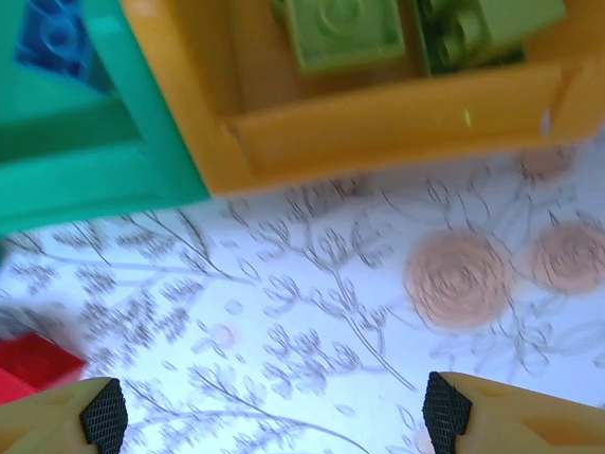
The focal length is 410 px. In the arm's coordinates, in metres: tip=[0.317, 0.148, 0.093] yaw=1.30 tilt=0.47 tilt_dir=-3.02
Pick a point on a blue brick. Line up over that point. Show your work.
Blue brick: pixel (50, 36)
Spot straight below the gripper: (308, 323)
Gap right in the picture ~ -0.093 m
Gap up in the picture ~ 0.113 m
Picture right, in the arm's axes = (cos(yaw), sin(yaw)) = (cos(1.30), sin(1.30)) = (0.267, 0.964)
Picture up, in the arm's axes = (-sin(yaw), cos(yaw)) = (-0.964, 0.267)
Move = gap right * picture right + gap up * picture up = -0.093 * (0.267, 0.964) + 0.113 * (-0.964, 0.267) = (-0.134, -0.059) m
New position = tip + move = (0.317, 0.148) + (-0.134, -0.059) = (0.183, 0.089) m
Length of the move = sqrt((-0.134)**2 + (-0.059)**2) = 0.146 m
Lined up before moving (within 0.02 m)? 0.146 >= 0.02, so no
